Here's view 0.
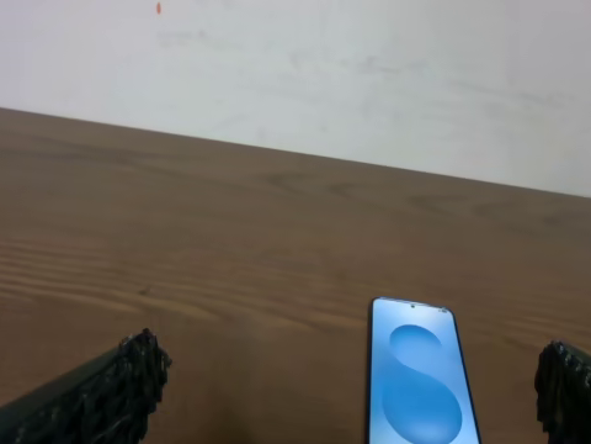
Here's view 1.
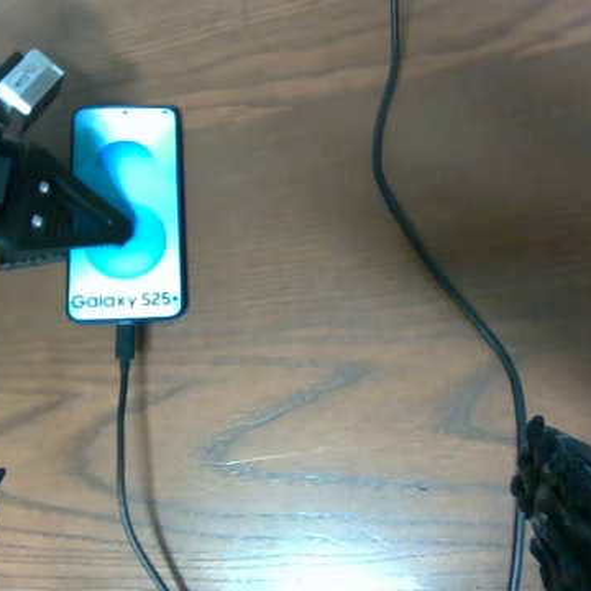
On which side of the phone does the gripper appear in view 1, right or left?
Right

